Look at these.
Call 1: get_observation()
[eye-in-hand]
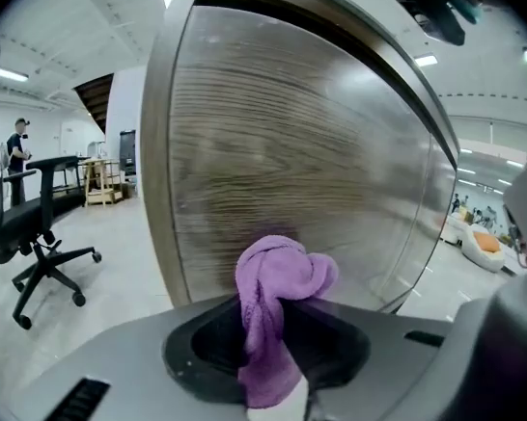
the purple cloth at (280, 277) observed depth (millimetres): 83
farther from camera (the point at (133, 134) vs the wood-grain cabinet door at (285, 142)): point at (133, 134)
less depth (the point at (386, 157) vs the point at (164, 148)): point at (164, 148)
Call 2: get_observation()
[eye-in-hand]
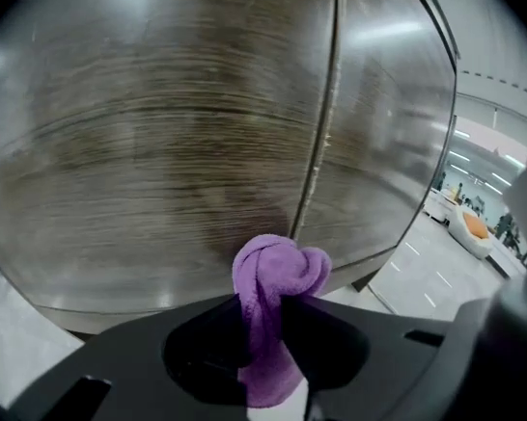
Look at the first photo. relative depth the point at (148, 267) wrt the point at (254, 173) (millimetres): 577
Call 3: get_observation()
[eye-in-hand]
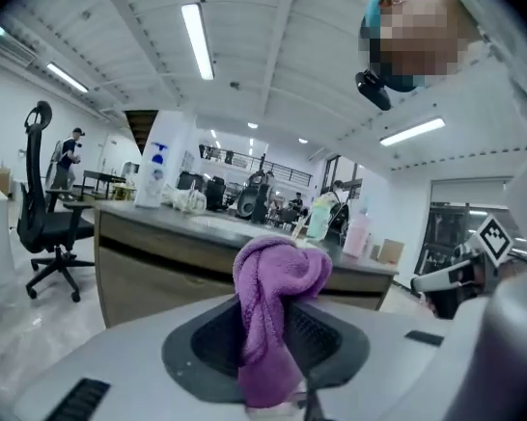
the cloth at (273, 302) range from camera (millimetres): 83
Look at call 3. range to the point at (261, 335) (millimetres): 82
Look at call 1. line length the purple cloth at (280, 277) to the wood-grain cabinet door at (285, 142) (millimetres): 90
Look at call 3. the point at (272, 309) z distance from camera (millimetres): 83
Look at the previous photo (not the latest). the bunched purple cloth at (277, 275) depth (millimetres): 87
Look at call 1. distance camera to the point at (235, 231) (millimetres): 107
